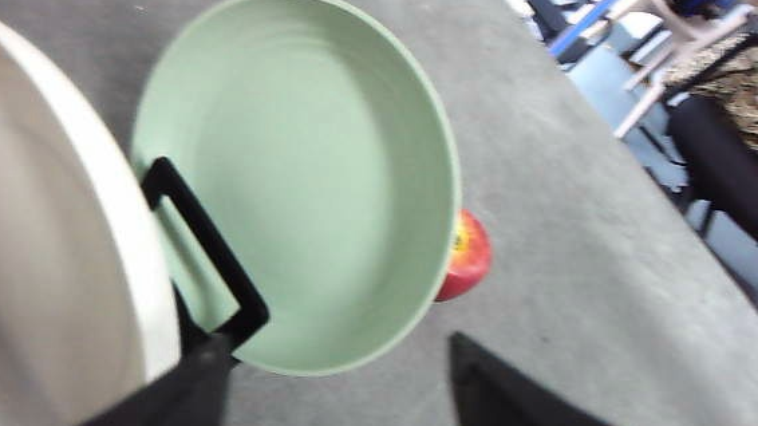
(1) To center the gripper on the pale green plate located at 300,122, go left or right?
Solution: Left
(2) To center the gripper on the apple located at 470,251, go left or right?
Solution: Right
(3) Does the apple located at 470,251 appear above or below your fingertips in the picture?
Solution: Above
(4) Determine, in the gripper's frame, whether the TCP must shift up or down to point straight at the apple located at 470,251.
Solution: Down
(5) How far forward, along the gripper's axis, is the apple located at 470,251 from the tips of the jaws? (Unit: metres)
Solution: About 0.298 metres
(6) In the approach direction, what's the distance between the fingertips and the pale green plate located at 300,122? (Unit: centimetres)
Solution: About 22.3 centimetres
